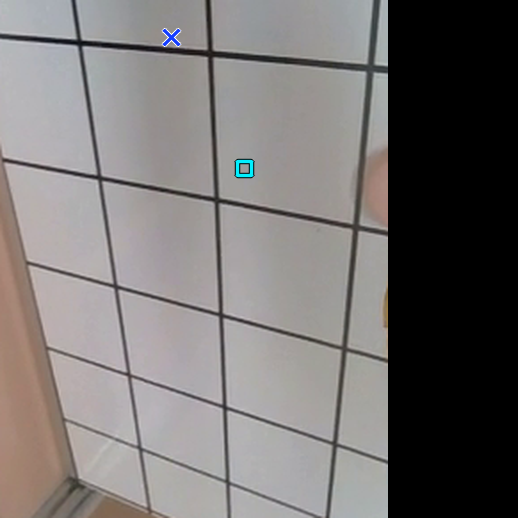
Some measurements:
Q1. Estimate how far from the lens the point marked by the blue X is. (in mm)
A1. 459mm

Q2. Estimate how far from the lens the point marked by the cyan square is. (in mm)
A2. 479mm

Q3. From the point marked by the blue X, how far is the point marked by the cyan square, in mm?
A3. 94mm

